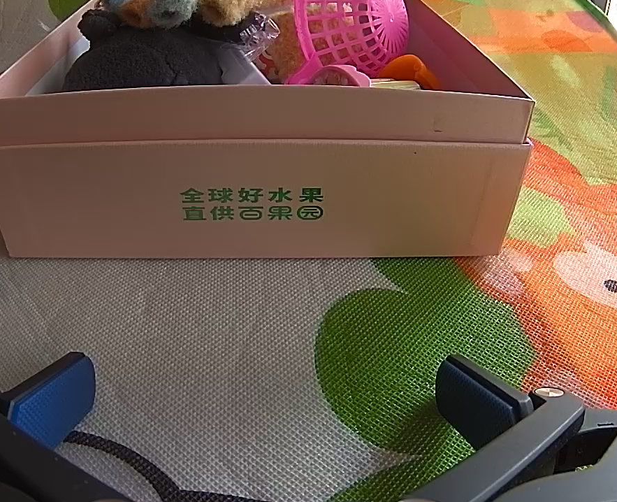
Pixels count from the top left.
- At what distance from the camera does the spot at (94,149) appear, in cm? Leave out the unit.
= 16
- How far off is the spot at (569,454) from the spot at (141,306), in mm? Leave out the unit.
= 142
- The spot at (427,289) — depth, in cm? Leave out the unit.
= 19
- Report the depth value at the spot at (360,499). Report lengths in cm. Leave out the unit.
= 13
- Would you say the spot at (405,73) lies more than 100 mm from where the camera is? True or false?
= True.
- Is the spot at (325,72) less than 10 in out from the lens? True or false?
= True.
